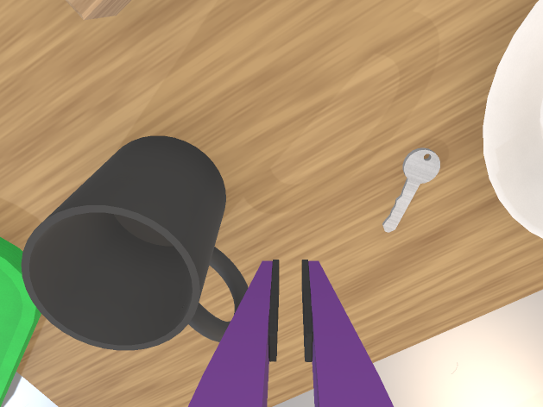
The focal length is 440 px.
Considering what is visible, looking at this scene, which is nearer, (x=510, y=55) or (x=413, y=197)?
(x=510, y=55)

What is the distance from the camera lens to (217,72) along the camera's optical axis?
0.736 feet

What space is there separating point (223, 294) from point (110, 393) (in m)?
0.124

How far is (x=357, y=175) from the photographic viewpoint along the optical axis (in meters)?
0.246

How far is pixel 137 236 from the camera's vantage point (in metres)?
0.262

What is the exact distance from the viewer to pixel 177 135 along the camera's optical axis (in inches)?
9.42

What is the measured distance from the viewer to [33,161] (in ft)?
0.814

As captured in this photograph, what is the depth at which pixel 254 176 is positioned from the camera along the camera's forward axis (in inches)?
9.76

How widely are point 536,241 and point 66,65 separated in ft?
0.912

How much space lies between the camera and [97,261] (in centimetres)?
22.5

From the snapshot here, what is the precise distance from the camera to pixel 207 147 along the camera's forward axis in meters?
0.242

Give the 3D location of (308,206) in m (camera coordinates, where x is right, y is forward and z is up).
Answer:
(0.021, 0.255, -0.002)

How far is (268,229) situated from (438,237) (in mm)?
101

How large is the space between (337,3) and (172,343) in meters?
0.232

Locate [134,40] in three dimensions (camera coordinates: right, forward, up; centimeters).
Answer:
(-6.7, 21.9, 8.0)

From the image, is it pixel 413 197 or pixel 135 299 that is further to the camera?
pixel 413 197
